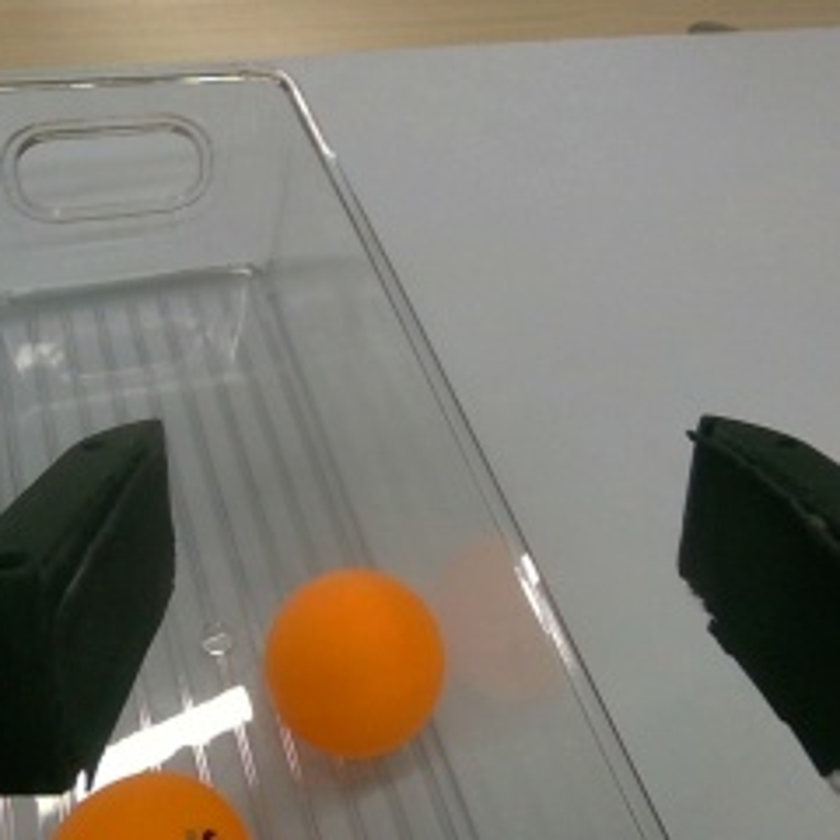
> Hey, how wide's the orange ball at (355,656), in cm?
4 centimeters.
